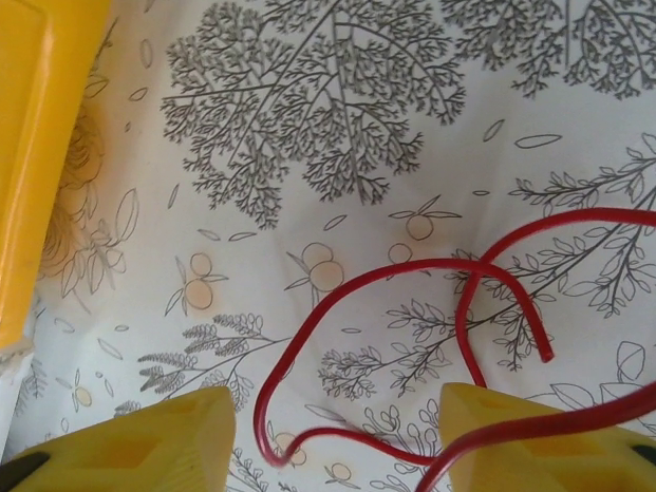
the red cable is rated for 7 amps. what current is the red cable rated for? 7 amps
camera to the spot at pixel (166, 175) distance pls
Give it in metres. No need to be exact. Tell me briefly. Approximately 0.13 m.
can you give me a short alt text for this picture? A red cable loops over a white botanical-print surface, with yellow gripper fingers at the bottom and a yellow-orange object at the upper left.
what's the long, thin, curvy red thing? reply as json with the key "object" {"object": "red cable"}
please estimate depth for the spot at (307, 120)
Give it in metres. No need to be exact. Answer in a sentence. It's roughly 0.11 m from the lens.
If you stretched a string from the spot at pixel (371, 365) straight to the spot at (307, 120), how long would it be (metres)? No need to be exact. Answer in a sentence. I'd say 0.07 m.
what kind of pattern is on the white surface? It has a botanical print of dark line-drawn branches, leaves and small peach-coloured fruits or berries.
